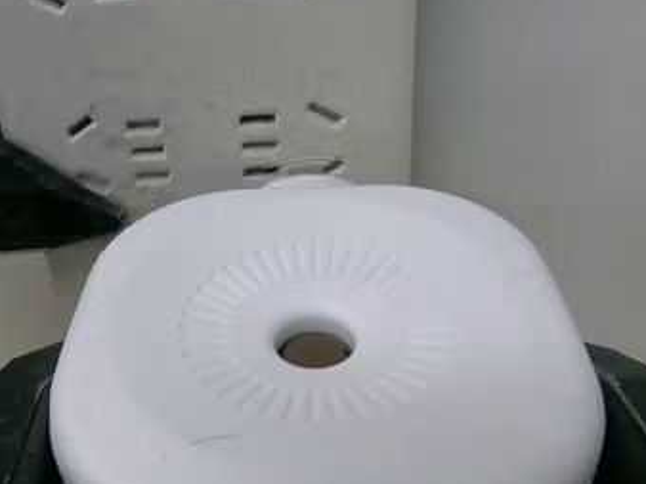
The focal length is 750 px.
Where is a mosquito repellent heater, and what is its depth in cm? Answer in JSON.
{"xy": [310, 377], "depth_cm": 7.6}
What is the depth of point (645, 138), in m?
0.148
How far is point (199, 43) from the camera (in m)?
0.154
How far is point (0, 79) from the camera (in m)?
0.163
